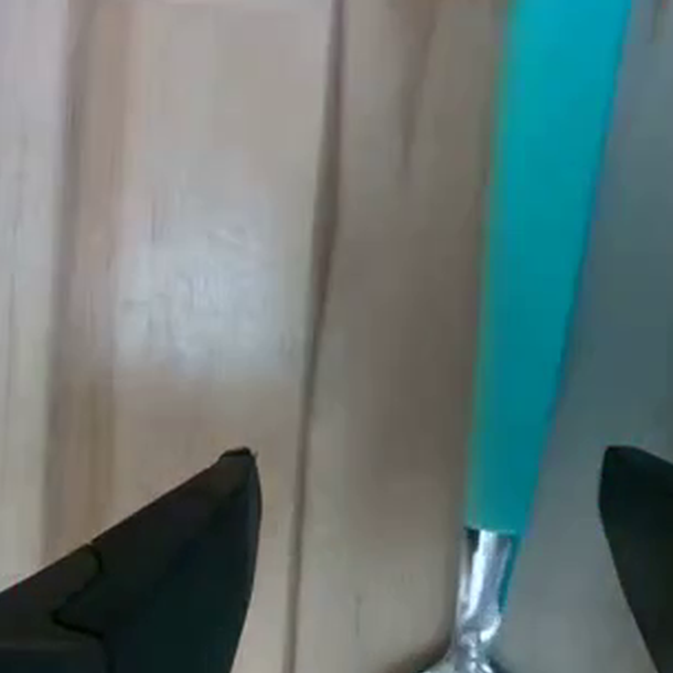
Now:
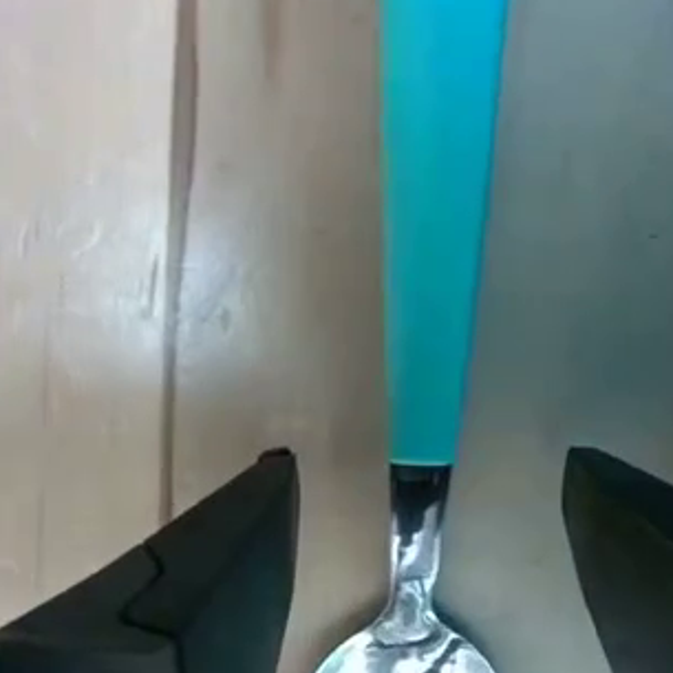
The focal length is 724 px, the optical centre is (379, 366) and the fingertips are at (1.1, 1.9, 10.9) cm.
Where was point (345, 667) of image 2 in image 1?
out of view
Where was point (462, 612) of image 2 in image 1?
[515, 665]
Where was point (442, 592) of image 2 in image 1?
[500, 646]
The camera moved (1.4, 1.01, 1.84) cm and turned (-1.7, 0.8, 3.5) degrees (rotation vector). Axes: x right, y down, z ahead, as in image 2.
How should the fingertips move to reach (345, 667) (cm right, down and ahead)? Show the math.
Match in image 1: out of view, so can't triangulate
Depth ~ 10.7 cm
Right of the camera = (x - centre x) * depth / focal length = (345 - 379) * 10.7 / 724 = -0.5 cm
Down from the camera = (y - centre y) * depth / focal length = (667 - 366) * 10.7 / 724 = 4.4 cm
From the fingertips = (right, down, depth) - fingertips = (-0.5, 4.4, 10.7) - (1.1, 1.9, 10.9) = (-1.6, 2.5, -0.2) cm
Between the fingers? no
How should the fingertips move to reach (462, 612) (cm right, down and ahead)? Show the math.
Match in image 1: (515, 665)
Lens distortion: small
Without the rotation = (515, 665) rotated by (1.7, -0.8, -3.5) degrees = (520, 631)
Shift in x = 520 - 462 = 58 px
Pixels from centre = 520 - 379 = 141 px
Depth = (focal length * move right - pixels from centre * move ahead) / shift = (724 * 1.4 - 141 * 1.84) / 58 = (1013.6 - 259.44) / 58 = 754.16 / 58 = 13.0 cm
Right of the camera = (x - centre x) * depth / focal length = (462 - 379) * 13.0 / 724 = 1.5 cm
Down from the camera = (y - centre y) * depth / focal length = (612 - 366) * 13.0 / 724 = 4.4 cm
From the fingertips = (right, down, depth) - fingertips = (1.5, 4.4, 13.0) - (1.1, 1.9, 10.9) = (0.4, 2.5, 2.1) cm
Between the fingers? no
